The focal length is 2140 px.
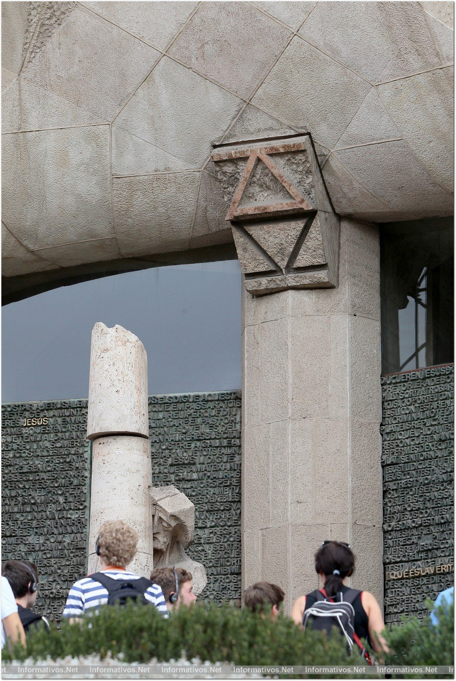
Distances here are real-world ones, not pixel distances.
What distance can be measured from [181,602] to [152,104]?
1358 centimetres

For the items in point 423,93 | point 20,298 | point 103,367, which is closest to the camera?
point 103,367

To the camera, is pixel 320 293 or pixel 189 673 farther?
pixel 320 293

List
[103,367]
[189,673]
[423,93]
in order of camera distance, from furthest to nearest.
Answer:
[423,93]
[103,367]
[189,673]

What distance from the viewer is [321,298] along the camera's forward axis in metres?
23.3

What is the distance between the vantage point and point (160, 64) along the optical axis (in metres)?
22.7

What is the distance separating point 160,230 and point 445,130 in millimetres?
4175

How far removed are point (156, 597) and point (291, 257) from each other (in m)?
13.0

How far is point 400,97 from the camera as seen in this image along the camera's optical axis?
21.7 metres

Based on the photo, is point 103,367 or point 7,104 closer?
point 103,367

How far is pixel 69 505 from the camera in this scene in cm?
2475

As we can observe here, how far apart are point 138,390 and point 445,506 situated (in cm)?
696

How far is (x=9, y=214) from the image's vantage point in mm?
24609

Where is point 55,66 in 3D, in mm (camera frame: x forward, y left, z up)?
(23312, 1879, 2990)

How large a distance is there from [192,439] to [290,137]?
4.06 m

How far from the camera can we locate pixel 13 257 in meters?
25.5

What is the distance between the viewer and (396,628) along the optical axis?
995cm

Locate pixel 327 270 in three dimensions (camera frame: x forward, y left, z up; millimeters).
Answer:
(22906, -1064, 746)

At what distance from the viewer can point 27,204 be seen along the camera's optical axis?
2441 cm

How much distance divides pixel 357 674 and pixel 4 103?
625 inches

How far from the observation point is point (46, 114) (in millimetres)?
23609

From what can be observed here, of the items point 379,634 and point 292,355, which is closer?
point 379,634

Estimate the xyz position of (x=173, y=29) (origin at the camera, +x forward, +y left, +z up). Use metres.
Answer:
(22.42, 0.57, 3.26)
